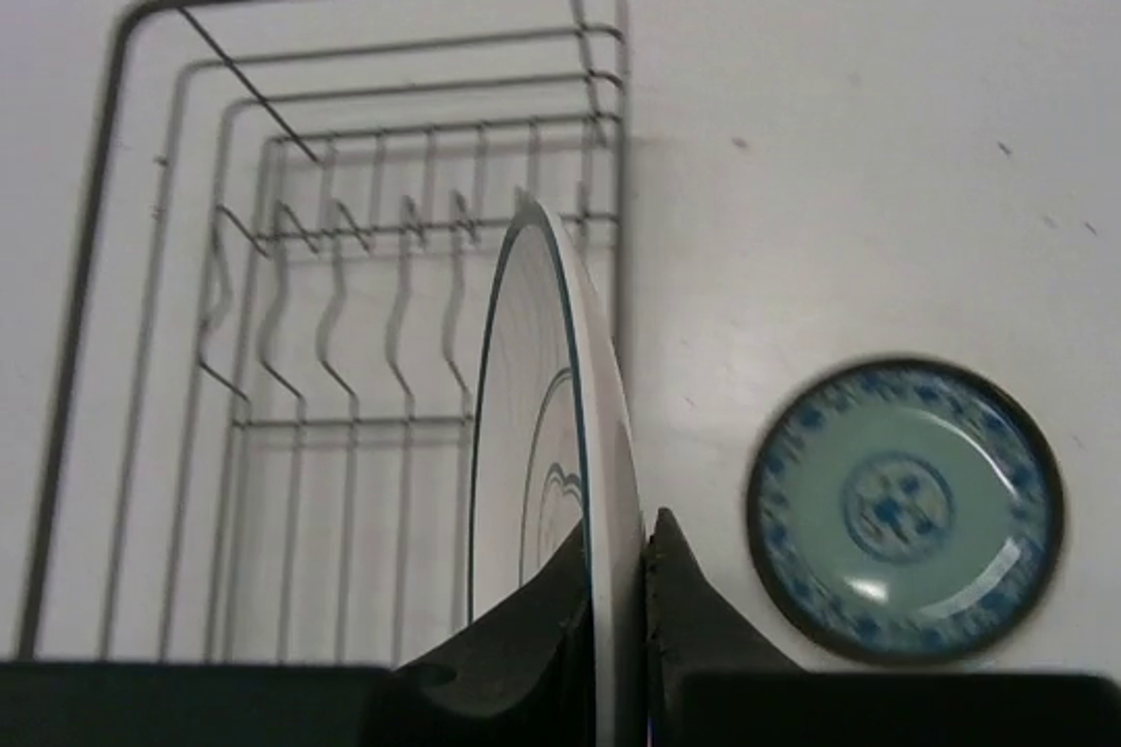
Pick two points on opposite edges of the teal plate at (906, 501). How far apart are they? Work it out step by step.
Real size ≈ 14.9 cm
Edges: (748, 510), (1063, 510)
Size in the image = 1063 - 748 = 315 px
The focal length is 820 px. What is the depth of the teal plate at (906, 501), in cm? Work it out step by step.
Distance from the camera = focal length × real size / size in the image = 820 × 14.9 / 315 = 38.8 cm
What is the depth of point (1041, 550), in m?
0.381
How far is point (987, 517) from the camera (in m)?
0.392
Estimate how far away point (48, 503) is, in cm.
46.7
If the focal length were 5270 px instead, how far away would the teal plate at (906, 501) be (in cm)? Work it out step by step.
Distance from the camera = focal length × real size / size in the image = 5270 × 14.9 / 315 = 249.3 cm
